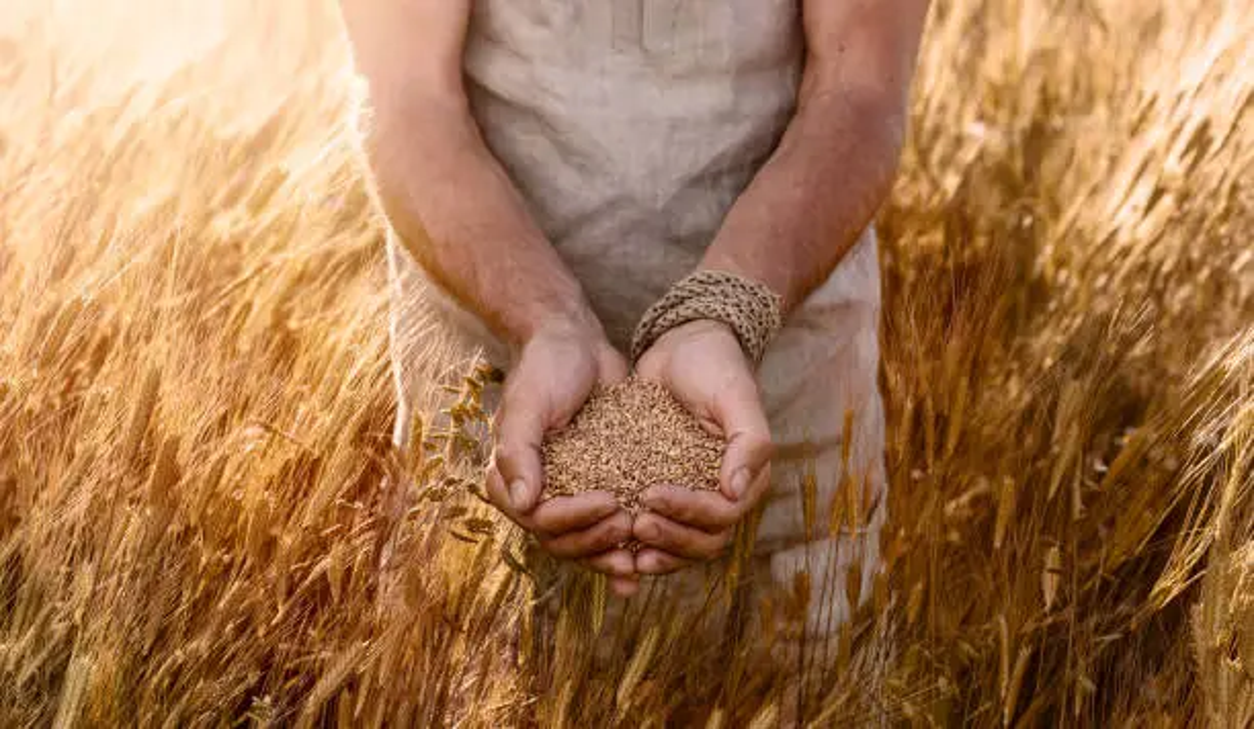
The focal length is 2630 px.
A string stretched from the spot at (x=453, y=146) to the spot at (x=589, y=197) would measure 0.10 m.
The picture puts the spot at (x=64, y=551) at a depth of 1.57 m.
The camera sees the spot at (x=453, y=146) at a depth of 1.70 m.
